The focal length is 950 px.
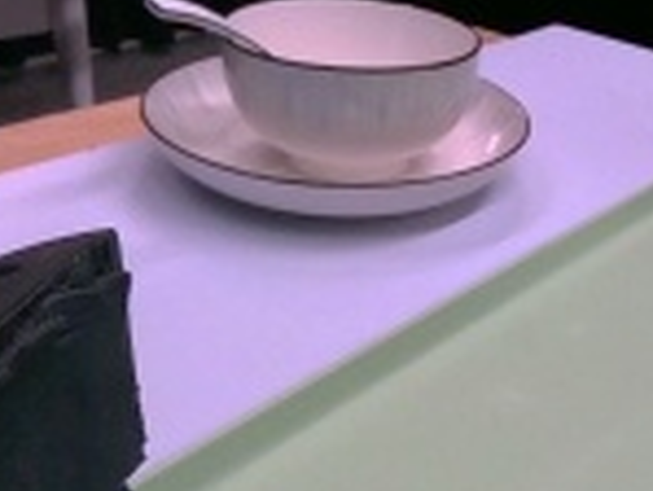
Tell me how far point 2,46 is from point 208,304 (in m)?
2.159

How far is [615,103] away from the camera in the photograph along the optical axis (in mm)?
577

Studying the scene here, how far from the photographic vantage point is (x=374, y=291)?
37.3 centimetres

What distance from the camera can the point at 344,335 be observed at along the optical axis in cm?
34.6

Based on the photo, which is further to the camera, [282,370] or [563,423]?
[282,370]

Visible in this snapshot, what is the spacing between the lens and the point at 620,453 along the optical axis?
28.3cm

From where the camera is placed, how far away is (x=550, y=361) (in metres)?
0.324

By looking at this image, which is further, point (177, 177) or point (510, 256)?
point (177, 177)

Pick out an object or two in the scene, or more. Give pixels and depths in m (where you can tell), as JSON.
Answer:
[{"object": "white plate", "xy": [221, 142]}, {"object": "white spoon", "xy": [190, 19], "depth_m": 0.412}, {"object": "white bowl", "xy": [352, 81], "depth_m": 0.386}]

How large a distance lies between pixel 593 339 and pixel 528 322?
0.083 feet

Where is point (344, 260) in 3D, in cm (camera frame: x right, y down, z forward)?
(0.9, 0.6, 39.6)

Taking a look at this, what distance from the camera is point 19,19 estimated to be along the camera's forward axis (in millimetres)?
1930

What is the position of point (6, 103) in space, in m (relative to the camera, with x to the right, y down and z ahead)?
(-0.673, -0.309, 2.226)

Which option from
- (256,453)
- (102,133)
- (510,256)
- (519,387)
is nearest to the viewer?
(256,453)

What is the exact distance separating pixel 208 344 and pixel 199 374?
19mm

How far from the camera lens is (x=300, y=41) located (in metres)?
0.469

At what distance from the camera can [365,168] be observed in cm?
42.8

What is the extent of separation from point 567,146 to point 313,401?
0.274m
